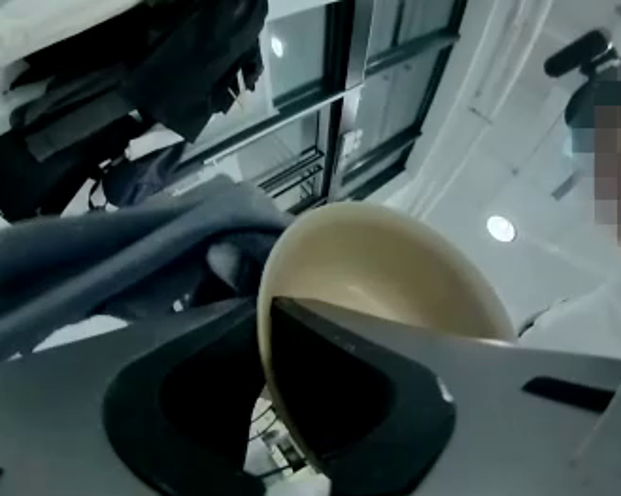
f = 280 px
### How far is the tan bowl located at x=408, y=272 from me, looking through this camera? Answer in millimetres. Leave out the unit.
153

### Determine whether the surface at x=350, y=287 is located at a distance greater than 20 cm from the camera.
no

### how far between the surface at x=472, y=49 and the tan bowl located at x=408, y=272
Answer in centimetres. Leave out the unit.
386.2

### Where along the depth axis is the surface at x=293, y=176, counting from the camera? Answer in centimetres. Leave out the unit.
277.7

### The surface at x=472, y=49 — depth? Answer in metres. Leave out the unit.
2.658

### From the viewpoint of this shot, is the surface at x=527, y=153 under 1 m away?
no

